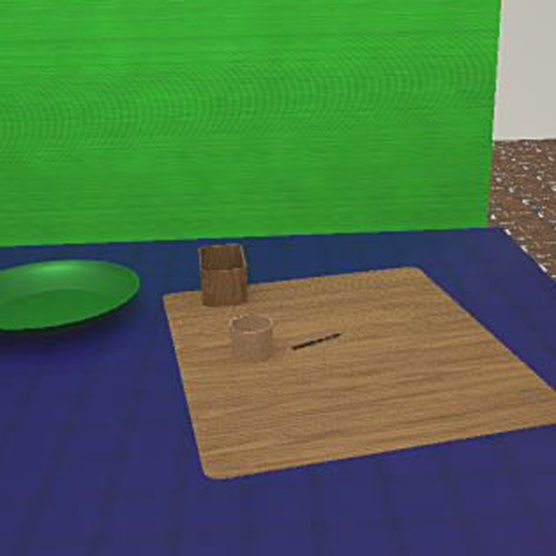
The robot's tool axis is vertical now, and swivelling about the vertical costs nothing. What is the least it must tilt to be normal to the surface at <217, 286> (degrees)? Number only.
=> 90
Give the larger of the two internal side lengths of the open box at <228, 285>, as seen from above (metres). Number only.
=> 0.094
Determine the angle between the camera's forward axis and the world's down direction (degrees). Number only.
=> 69
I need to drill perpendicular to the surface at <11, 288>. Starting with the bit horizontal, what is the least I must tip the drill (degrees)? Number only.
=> 60
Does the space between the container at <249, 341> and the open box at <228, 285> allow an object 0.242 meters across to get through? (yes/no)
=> no
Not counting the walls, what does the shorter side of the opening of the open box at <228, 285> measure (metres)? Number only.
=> 0.053
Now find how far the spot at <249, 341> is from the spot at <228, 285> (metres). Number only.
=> 0.165
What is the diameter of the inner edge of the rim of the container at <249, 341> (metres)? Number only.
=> 0.044
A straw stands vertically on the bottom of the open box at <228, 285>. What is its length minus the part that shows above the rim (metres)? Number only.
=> 0.045
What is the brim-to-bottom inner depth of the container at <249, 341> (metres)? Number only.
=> 0.034
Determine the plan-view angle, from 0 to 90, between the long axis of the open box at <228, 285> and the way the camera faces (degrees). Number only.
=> 6
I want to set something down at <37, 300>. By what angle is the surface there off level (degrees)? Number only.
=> 1
